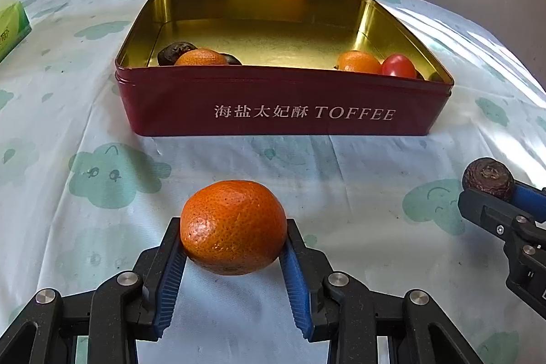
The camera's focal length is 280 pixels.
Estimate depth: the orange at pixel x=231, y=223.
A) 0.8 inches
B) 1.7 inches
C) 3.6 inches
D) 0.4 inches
C
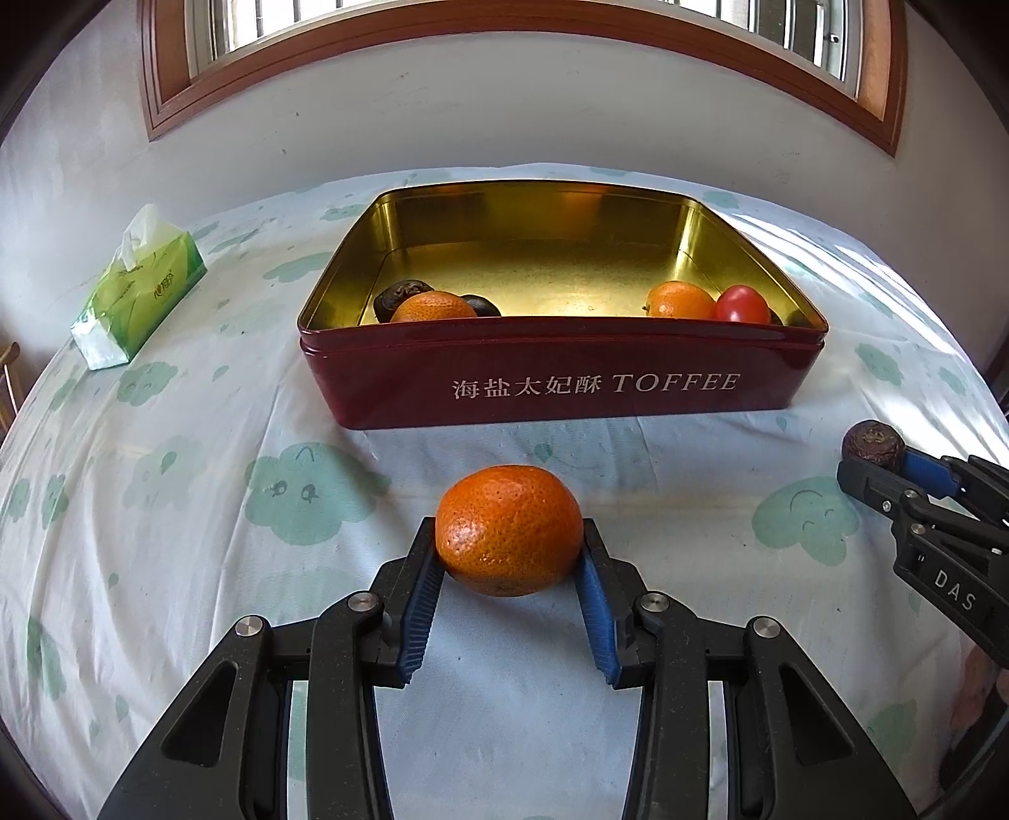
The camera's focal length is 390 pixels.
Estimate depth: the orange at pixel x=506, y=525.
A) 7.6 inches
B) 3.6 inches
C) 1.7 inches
B
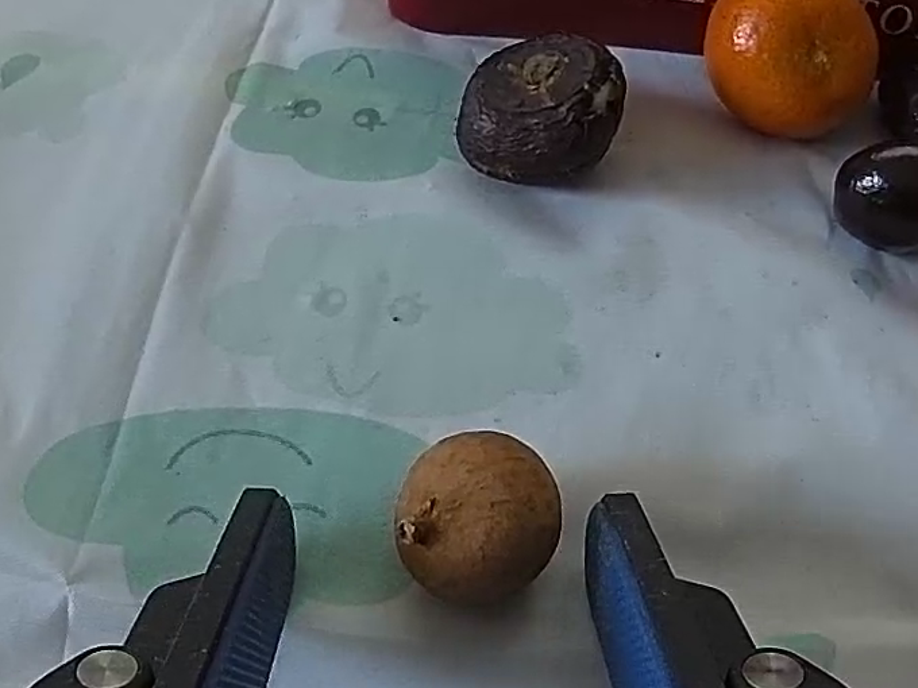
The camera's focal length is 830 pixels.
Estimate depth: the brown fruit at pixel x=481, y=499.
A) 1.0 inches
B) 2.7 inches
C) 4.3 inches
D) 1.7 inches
C
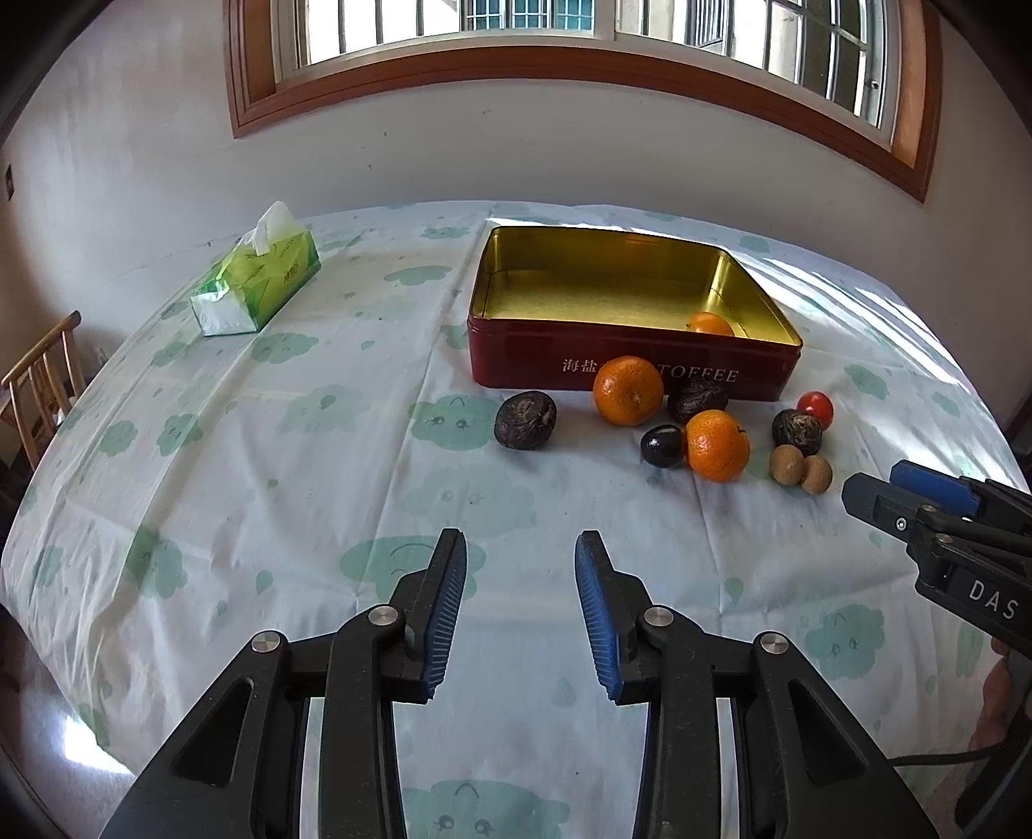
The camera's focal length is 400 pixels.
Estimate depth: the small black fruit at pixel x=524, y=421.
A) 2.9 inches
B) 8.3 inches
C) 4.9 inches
B
